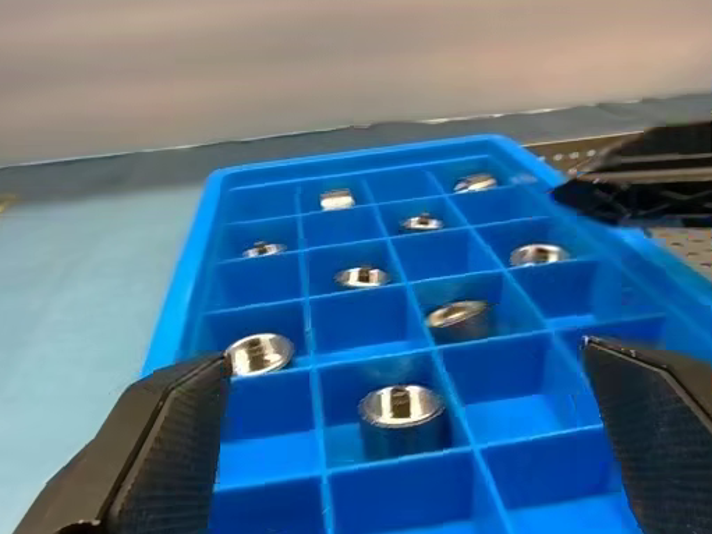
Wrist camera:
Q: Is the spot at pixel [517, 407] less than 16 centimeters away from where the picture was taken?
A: No
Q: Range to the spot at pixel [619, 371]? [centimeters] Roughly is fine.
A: 9 centimeters
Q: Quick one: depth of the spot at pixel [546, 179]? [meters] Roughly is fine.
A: 0.34 meters
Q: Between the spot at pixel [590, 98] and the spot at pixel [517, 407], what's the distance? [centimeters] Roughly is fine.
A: 55 centimeters
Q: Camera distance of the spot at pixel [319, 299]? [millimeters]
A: 272 millimeters
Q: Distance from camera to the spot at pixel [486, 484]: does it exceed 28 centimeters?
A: No
